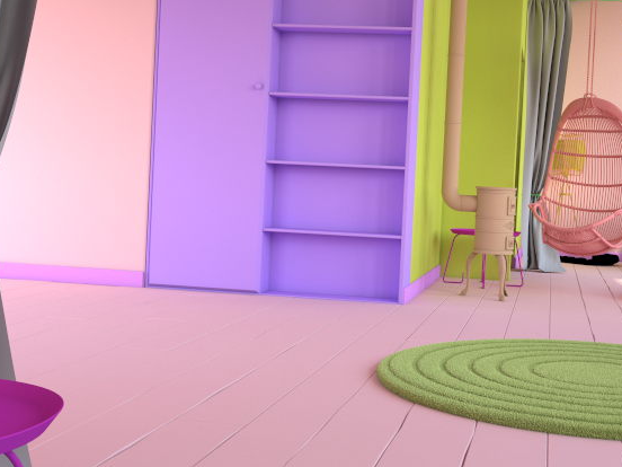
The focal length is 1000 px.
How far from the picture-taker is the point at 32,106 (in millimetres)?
7345

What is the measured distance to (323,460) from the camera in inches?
118

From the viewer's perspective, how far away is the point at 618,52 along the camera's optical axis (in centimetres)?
1152

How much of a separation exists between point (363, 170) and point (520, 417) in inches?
147

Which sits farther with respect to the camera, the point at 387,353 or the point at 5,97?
the point at 387,353

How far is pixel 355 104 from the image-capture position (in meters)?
7.02

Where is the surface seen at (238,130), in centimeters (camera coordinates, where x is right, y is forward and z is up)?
(-50, 697, 71)

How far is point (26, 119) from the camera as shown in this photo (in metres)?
7.36

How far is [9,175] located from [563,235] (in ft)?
13.9

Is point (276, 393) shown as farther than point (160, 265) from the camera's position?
No

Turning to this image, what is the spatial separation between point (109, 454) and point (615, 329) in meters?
3.81

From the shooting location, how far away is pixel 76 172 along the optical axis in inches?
287

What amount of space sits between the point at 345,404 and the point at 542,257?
6.45 metres

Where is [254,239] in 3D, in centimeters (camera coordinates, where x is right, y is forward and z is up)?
(-39, 697, -4)

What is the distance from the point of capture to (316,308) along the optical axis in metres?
6.42

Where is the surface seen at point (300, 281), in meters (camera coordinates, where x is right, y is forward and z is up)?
(-0.07, 7.18, -0.34)

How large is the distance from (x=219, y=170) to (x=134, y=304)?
1.21 m

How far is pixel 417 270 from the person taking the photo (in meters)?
7.44

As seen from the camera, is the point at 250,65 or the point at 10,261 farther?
the point at 10,261

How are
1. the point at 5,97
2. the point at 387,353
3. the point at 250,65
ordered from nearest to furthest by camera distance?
the point at 5,97 < the point at 387,353 < the point at 250,65

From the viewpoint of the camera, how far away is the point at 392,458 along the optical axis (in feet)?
10.0

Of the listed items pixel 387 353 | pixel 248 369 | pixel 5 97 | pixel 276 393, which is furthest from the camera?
pixel 387 353

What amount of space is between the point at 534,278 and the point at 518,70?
1.92m
